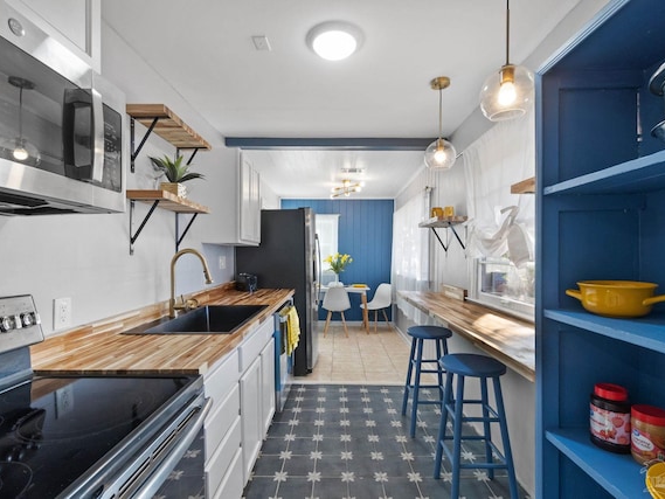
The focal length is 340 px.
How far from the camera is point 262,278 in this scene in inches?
141

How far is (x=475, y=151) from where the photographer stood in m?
2.54

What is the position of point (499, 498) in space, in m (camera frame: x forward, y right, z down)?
(1.78, 0.87, 1.29)

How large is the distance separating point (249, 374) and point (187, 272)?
3.48 feet

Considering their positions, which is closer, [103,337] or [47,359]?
[47,359]

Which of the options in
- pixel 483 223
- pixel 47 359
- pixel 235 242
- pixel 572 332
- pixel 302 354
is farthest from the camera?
pixel 302 354

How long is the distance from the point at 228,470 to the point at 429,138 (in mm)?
3126

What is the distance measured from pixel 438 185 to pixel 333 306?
251cm

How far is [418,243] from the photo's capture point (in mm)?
4299

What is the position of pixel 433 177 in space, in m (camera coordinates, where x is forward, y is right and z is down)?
(3.86, 1.13, -0.82)

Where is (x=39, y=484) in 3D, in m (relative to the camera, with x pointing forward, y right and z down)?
(0.57, -0.49, 0.39)

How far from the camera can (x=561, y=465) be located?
1.03 metres

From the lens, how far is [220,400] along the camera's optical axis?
53.8 inches

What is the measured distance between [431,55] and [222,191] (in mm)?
1811

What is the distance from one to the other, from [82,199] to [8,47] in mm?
331

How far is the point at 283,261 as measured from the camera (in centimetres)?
359

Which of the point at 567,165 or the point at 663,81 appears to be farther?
the point at 567,165

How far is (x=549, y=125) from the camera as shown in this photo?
3.35 ft

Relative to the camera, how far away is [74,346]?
4.42 ft

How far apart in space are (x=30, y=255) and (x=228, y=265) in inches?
88.4

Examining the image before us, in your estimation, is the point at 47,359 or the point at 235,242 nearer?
the point at 47,359

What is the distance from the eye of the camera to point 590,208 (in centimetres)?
102

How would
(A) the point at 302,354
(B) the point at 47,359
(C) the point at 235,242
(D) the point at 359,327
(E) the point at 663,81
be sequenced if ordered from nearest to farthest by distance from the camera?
(E) the point at 663,81 → (B) the point at 47,359 → (C) the point at 235,242 → (A) the point at 302,354 → (D) the point at 359,327
